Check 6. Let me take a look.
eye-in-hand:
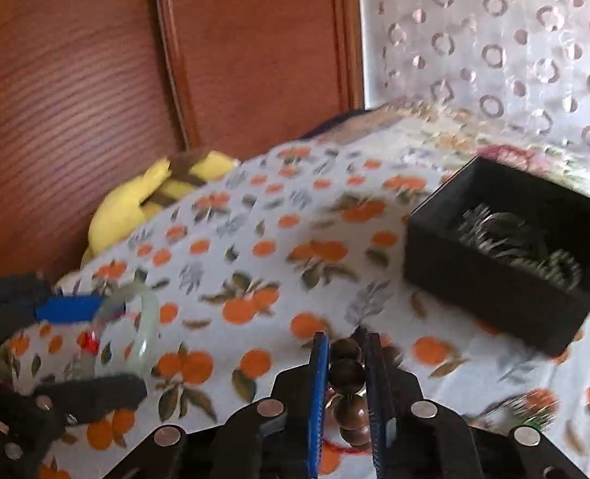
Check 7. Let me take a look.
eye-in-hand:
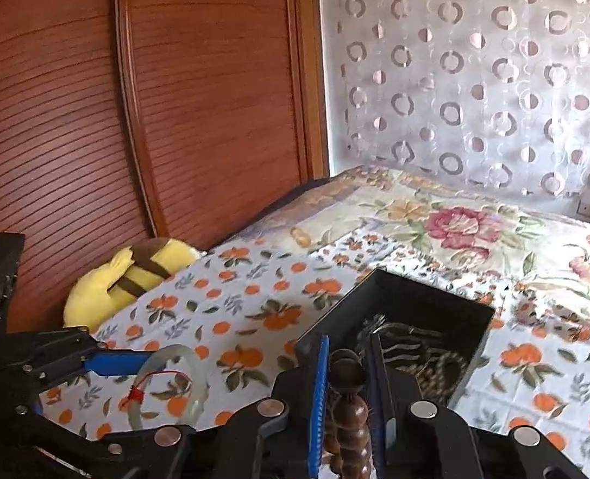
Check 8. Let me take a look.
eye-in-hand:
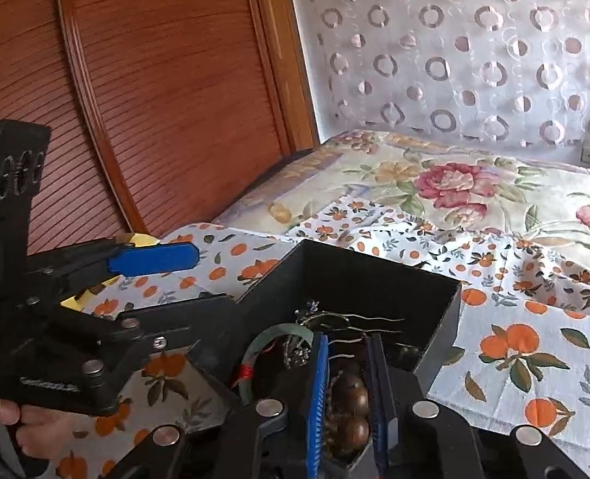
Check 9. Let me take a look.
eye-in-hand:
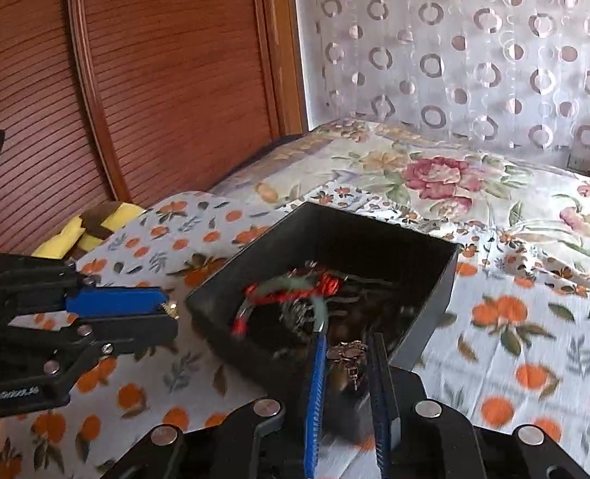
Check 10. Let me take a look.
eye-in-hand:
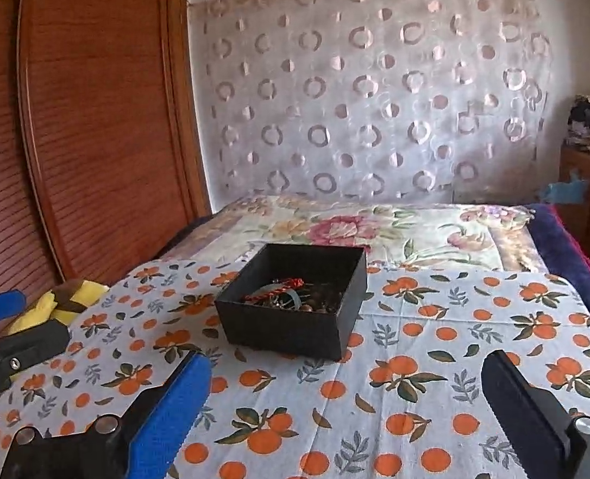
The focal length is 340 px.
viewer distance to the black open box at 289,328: 298 millimetres.
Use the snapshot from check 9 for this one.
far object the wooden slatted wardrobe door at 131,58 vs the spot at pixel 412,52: The spot at pixel 412,52.
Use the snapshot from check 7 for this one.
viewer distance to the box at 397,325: 294 millimetres.
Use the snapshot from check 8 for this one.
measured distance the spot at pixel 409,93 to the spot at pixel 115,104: 1647 millimetres.
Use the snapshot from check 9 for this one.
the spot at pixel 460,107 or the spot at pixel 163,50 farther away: The spot at pixel 460,107.
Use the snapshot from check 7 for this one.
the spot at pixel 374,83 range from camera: 1996 millimetres.
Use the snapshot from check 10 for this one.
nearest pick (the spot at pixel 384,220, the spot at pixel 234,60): The spot at pixel 384,220.
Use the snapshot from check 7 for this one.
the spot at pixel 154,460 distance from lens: 59 millimetres.
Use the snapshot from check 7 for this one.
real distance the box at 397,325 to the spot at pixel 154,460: 270 millimetres.
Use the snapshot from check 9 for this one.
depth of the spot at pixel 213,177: 1148 millimetres.
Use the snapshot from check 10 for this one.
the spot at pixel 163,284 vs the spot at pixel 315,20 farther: The spot at pixel 315,20.
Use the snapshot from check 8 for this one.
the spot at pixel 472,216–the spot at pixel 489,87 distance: 1214 millimetres.
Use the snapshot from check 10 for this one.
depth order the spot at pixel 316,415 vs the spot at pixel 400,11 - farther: The spot at pixel 400,11.
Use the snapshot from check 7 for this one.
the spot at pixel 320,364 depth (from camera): 101 millimetres.
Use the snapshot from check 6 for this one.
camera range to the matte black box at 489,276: 169 millimetres.
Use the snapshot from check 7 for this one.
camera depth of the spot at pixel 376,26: 1791 millimetres.
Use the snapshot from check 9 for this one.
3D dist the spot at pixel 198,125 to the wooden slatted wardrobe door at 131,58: 338 millimetres.
